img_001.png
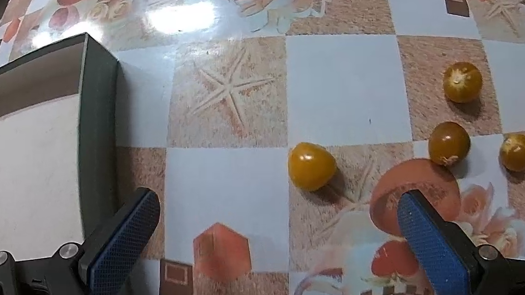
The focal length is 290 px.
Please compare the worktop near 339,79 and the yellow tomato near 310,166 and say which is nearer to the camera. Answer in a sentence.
That's the yellow tomato.
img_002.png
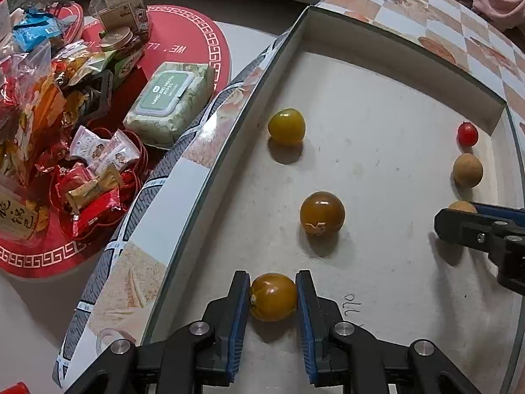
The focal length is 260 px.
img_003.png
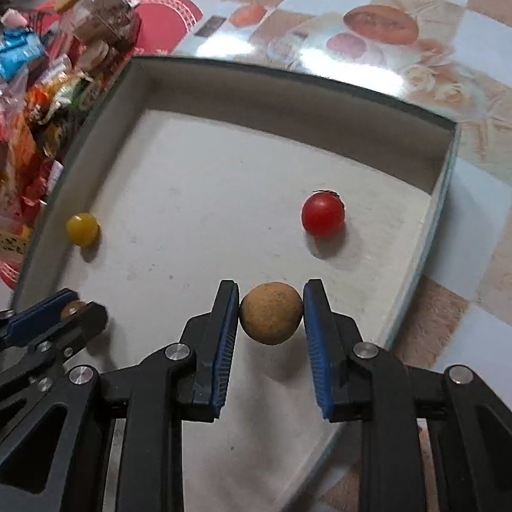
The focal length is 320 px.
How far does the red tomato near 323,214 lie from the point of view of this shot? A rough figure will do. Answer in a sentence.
The red tomato near 323,214 sits about 140 millimeters away.
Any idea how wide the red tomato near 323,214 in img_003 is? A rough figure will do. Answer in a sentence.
My estimate is 20 millimeters.
